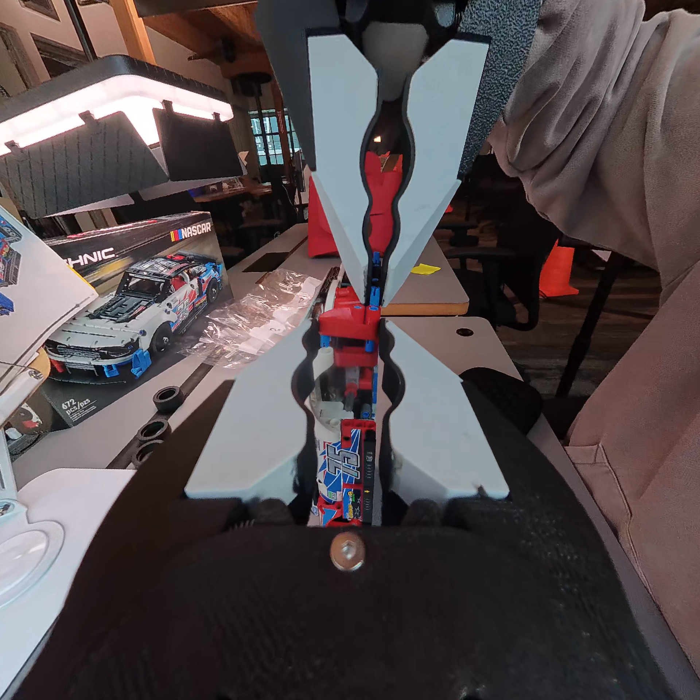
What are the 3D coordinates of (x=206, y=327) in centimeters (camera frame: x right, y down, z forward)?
(-29.8, -4.7, 61.3)

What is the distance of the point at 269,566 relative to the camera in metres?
0.048

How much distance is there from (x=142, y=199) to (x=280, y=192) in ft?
9.532

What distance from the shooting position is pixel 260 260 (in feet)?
3.676

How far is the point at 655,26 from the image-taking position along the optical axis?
0.677 feet

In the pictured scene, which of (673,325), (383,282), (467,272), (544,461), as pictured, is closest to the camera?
(544,461)

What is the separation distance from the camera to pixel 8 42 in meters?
3.070

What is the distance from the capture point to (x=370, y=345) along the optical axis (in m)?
0.152

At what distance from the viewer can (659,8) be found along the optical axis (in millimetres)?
4189

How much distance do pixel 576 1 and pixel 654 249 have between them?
222 millimetres

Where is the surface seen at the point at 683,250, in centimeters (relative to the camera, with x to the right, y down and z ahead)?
(28.8, -8.6, 25.4)

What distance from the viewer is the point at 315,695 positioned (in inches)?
1.44

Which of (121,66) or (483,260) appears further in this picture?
(483,260)

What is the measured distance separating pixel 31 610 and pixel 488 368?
2.017ft

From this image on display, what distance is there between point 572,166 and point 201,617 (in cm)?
38.2

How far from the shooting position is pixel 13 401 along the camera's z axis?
0.275 metres

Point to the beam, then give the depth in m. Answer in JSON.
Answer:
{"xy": [375, 276], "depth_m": 0.152}

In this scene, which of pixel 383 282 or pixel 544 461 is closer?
pixel 544 461
